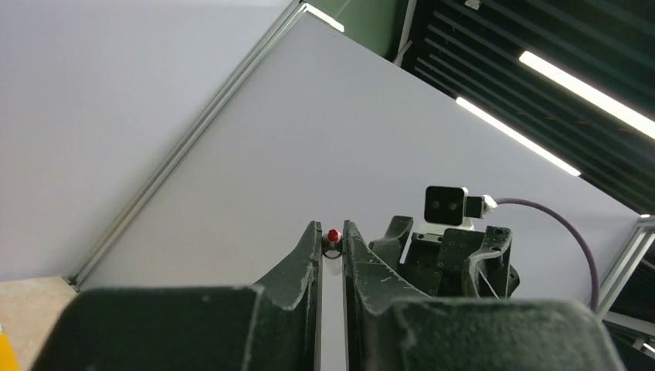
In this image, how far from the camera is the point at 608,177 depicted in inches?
105.30

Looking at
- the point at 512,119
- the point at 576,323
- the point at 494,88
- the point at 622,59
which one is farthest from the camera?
the point at 512,119

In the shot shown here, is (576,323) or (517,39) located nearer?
(576,323)

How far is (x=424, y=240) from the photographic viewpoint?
13.50 inches

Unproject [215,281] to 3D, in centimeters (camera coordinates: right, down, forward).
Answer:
(-29.1, 23.9, 82.7)

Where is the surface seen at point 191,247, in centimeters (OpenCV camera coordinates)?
(-36.2, 15.9, 84.7)

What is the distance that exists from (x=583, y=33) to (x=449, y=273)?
7.038 feet

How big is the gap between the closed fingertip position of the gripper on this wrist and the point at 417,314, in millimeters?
112

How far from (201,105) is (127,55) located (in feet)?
0.86

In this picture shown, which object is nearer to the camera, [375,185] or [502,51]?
[375,185]

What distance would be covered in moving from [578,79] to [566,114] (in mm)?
482

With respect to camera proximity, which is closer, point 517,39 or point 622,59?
point 622,59

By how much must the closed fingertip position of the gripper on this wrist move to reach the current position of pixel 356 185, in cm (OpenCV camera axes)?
(5.9, -2.0, 68.9)

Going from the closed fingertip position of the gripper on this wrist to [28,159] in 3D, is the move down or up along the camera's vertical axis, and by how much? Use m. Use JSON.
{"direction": "up", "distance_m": 0.064}

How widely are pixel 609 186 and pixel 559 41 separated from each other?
5.086 ft

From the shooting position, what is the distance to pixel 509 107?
2685 mm

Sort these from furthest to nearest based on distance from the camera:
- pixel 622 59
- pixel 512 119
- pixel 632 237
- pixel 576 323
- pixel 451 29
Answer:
pixel 512 119 → pixel 451 29 → pixel 622 59 → pixel 632 237 → pixel 576 323

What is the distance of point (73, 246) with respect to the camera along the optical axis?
2.584 ft

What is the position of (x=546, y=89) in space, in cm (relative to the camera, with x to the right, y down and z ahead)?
(147.6, -66.4, 228.4)

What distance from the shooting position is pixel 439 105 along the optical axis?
854mm

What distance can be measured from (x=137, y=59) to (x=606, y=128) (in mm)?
2792

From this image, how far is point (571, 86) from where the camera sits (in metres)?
2.05

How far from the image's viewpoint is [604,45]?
5.828 ft

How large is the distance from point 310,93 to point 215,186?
35.0 cm

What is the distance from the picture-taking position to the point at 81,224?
76.9 cm

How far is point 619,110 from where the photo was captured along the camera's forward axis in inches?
78.92

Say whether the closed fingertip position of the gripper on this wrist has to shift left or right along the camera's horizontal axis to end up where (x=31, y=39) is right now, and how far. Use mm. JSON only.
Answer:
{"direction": "left", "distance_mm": 442}
